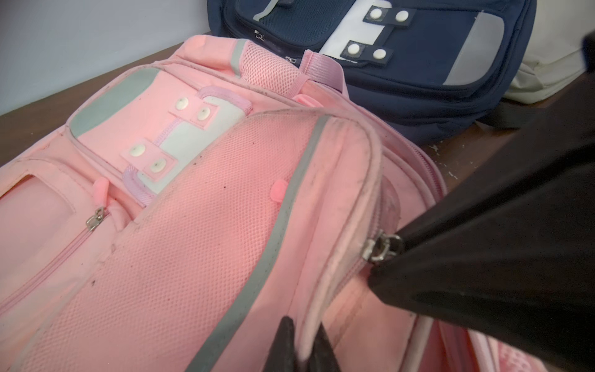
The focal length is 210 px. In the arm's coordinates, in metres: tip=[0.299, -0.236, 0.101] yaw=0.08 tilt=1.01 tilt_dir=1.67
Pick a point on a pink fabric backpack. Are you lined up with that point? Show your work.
Pink fabric backpack: pixel (195, 212)
Going straight down, the gripper lands at: (296, 307)
Error right in the image ≈ -0.066 m
Error up in the image ≈ 0.051 m
Image right, in the arm's axes = (cos(yaw), sin(yaw)) = (cos(0.08), sin(0.08)) = (0.997, 0.080)
Image up, in the arm's axes = (-sin(yaw), cos(yaw)) = (-0.080, 0.997)
Move = error right * image right + error up * image up = -0.066 * (0.997, 0.080) + 0.051 * (-0.080, 0.997) = (-0.070, 0.046) m
Target = tip + move = (0.299, -0.236) + (-0.070, 0.046) = (0.229, -0.190) m
Length of the move = sqrt((-0.070)^2 + 0.046^2) = 0.084 m
Lined up (within 0.02 m)? 0.084 >= 0.02, so no
